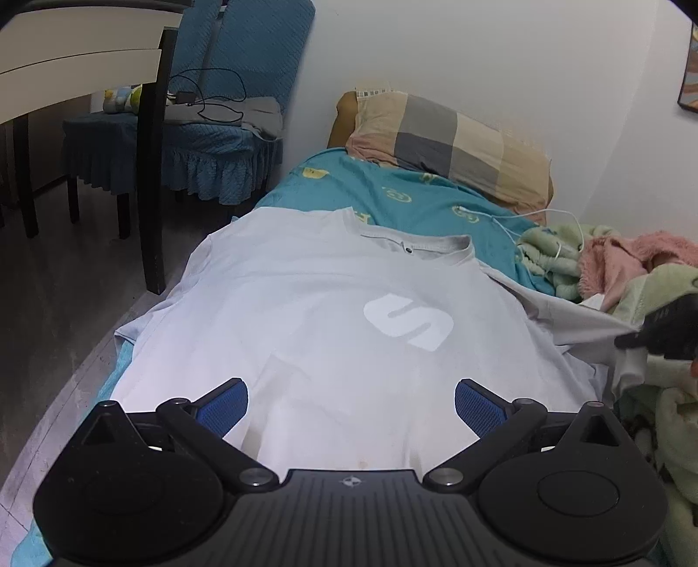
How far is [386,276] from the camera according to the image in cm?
41.1

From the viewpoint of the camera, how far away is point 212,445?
0.234 feet

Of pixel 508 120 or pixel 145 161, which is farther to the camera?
pixel 508 120

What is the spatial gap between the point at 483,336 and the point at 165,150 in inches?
37.98

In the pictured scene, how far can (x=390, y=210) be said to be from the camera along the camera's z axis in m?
0.599

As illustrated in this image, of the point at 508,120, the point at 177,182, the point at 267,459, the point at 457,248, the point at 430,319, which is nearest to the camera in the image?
the point at 267,459

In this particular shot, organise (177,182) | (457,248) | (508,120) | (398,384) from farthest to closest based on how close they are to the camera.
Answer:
(508,120), (177,182), (457,248), (398,384)

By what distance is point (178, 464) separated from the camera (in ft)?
0.197

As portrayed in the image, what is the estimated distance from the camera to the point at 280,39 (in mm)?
884

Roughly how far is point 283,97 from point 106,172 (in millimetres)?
689

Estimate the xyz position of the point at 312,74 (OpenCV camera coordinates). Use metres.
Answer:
(-0.151, -0.868, 1.000)

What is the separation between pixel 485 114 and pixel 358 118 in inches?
19.41

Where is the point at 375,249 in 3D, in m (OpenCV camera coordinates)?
(0.033, -0.079, 0.457)

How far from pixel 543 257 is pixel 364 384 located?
63.2 cm

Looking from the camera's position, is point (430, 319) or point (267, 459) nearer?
point (267, 459)

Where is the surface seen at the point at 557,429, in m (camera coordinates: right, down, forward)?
(0.059, 0.036, 0.075)

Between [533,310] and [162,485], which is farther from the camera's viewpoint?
[533,310]

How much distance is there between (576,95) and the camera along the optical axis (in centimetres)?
85.2

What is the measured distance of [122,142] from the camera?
0.701 metres

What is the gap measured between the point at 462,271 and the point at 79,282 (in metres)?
1.028

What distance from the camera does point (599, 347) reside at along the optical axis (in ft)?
1.132

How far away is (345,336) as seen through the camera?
311 mm

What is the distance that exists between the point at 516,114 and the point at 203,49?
3.967ft
